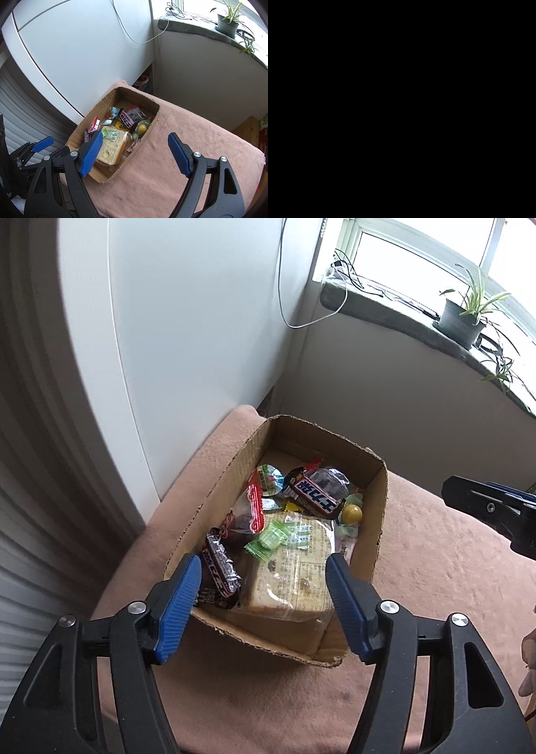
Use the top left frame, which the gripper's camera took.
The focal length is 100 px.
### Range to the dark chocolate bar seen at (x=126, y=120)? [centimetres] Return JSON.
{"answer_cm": 29.1}

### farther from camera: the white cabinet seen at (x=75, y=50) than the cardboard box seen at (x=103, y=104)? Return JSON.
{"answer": false}

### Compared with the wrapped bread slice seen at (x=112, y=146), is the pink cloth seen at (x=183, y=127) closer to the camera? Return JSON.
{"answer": false}

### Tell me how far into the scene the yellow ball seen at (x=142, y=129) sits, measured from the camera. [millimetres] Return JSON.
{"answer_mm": 277}

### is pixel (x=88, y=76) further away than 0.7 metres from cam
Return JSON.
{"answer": false}

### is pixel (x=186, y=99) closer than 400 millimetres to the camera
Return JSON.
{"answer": false}

